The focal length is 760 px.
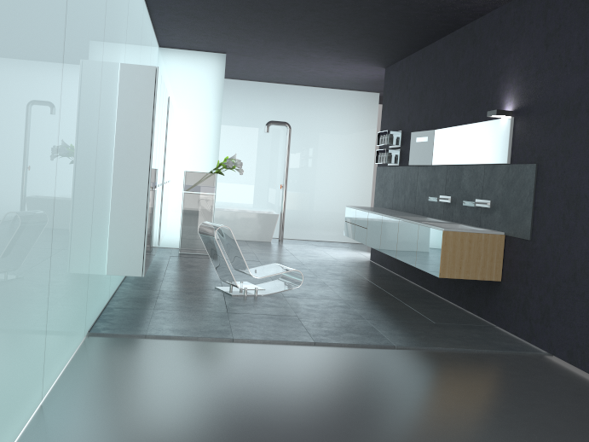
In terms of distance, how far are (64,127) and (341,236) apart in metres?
14.2

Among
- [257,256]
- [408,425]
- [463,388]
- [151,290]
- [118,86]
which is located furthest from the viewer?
[257,256]

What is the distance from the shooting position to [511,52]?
8723 millimetres

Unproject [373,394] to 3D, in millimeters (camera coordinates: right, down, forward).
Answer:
(583, 1275, 5572)

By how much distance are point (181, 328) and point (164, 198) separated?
16.4 ft

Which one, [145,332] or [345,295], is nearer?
[145,332]

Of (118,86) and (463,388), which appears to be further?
(118,86)

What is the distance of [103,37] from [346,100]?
1254 cm

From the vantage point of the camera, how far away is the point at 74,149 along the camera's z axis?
538 centimetres

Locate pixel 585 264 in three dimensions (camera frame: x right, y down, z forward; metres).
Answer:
(2.62, 0.39, 6.78)

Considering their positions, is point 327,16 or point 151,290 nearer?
point 151,290

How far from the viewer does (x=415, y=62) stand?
12664 millimetres

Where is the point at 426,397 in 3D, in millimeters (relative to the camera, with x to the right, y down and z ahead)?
(979, 1303, 5608)

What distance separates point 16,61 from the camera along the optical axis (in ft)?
11.6

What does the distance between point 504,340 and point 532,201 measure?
1476 millimetres

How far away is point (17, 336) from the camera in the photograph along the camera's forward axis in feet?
13.1

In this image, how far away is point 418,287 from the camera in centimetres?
1154

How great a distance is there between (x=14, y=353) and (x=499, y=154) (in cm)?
632

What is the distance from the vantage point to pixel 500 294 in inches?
338

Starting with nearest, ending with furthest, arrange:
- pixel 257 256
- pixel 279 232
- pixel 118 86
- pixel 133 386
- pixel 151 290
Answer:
pixel 133 386, pixel 118 86, pixel 151 290, pixel 257 256, pixel 279 232

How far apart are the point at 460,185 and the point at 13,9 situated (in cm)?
752

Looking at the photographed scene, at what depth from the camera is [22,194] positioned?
3.87m

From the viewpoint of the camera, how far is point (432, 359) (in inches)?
269
